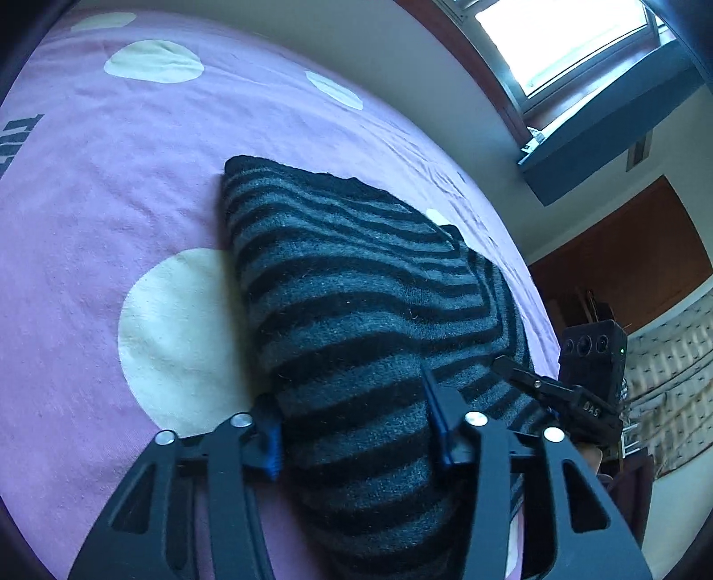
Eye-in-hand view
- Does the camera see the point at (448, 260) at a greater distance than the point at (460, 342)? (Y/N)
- Y
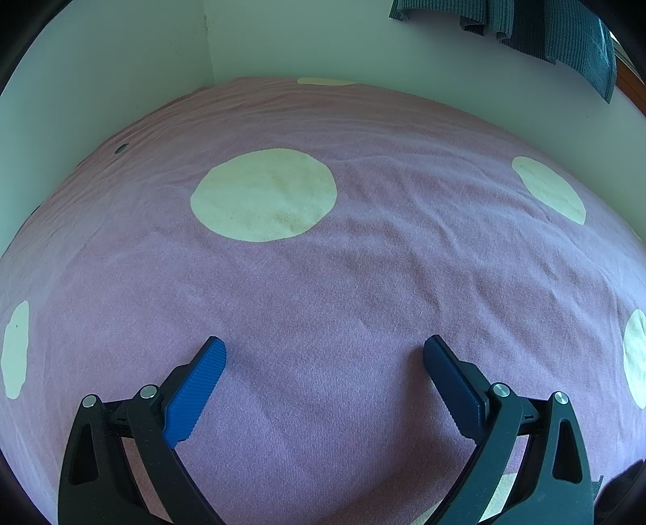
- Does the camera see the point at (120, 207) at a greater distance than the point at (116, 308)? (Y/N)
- Y
